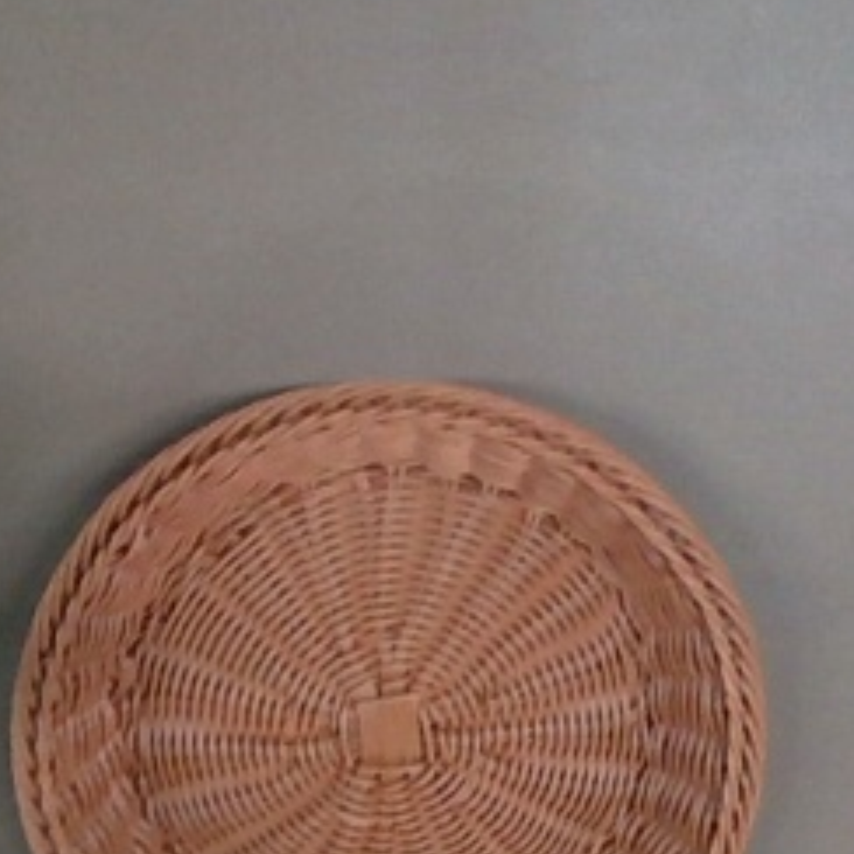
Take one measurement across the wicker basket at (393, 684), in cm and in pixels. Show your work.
Actual size ≈ 29.3 cm
Edge pixels: (15, 735), (761, 735)
Size in the image = 761 − 15 = 746 px
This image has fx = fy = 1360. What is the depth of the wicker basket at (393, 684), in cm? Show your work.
Depth = focal length × actual size / size in the image = 1360 × 29.3 / 746 = 53.4 cm
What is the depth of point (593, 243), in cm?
53.2
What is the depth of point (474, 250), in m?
0.534
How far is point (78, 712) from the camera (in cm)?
55.1
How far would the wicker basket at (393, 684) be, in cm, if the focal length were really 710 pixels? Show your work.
Depth = focal length × actual size / size in the image = 710 × 29.3 / 746 = 27.9 cm
